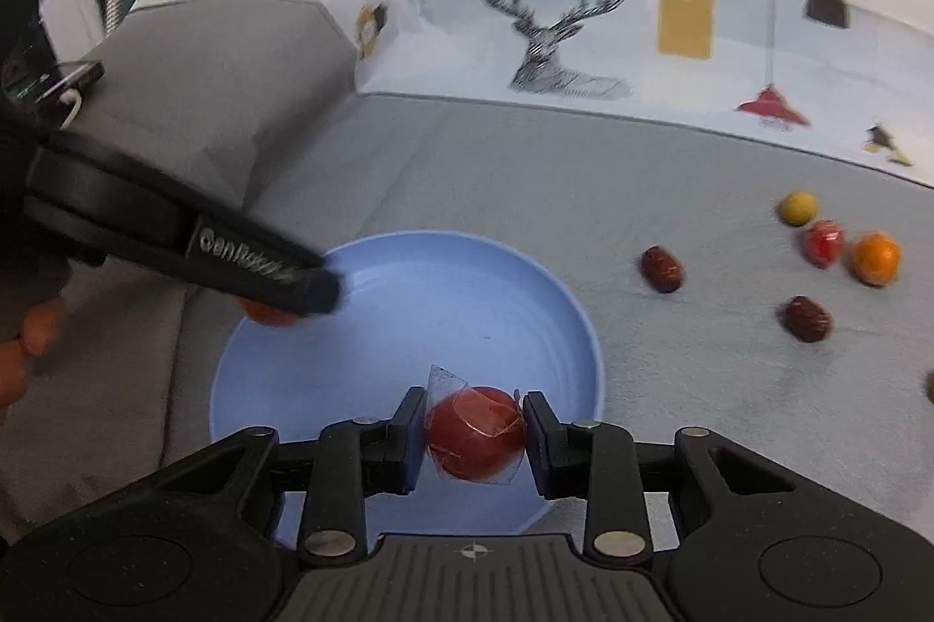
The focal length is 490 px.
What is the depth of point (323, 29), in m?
0.39
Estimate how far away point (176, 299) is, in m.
0.29
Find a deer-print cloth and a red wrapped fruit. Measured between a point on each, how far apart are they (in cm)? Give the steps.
Deer-print cloth: pixel (566, 44), depth ≈ 48.5 cm
Red wrapped fruit: pixel (477, 431), depth ≈ 12.4 cm
Gap across the image ≈ 31.8 cm
Depth gap = 48.5 − 12.4 = 36.1 cm
Straight-line distance = √(gap across the image² + depth gap²) = √(31.8² + 36.1²) = 48.1 cm
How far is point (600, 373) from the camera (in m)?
0.22
